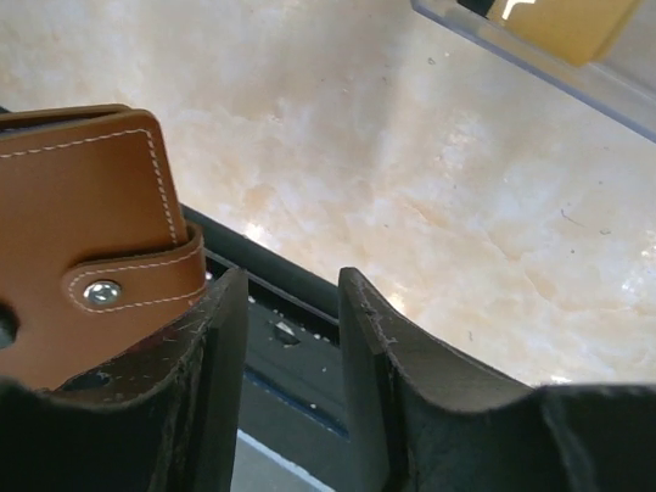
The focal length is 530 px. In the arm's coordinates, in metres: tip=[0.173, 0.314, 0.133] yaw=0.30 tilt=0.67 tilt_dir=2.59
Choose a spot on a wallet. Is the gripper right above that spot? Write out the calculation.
Wallet: pixel (11, 211)
Spot straight below the gripper: (416, 163)
Offset right in the picture ~ -0.052 m
Offset up in the picture ~ 0.025 m (measured parallel to the ground, though from here the point appears below the landing spot)
Picture right, in the arm's axes = (cos(yaw), sin(yaw)) = (cos(0.30), sin(0.30)) = (0.955, 0.296)
Picture up, in the arm's axes = (-sin(yaw), cos(yaw)) = (-0.296, 0.955)
Move = offset right * picture right + offset up * picture up = -0.052 * (0.955, 0.296) + 0.025 * (-0.296, 0.955) = (-0.057, 0.008) m
New position = tip + move = (0.173, 0.314) + (-0.057, 0.008) = (0.116, 0.322) m
Distance to move = sqrt((-0.057)**2 + 0.008**2) = 0.058 m
Lined up (within 0.02 m)? 0.058 >= 0.02, so no
